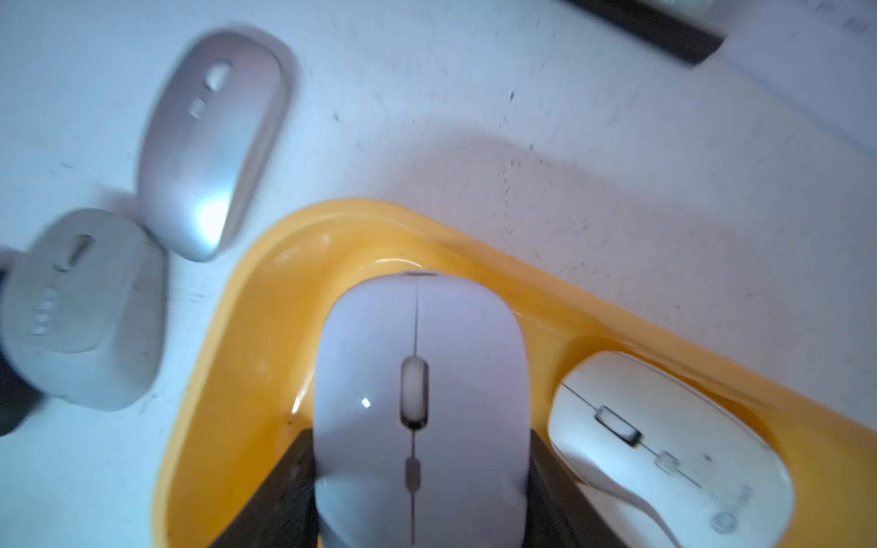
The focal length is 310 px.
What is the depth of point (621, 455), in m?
0.124
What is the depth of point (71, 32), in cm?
17.6
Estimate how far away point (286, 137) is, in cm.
16.7
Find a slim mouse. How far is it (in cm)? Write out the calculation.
Position in the image: (220, 109)
Opposite edges: (164, 246), (251, 33)
Apparent size = sqrt((251 - 164)^2 + (246 - 33)^2) = 230 px
Physical size: about 11.4 cm
Depth = focal length * physical size / apparent size = 310 * 11.4 / 230 = 15.4 cm
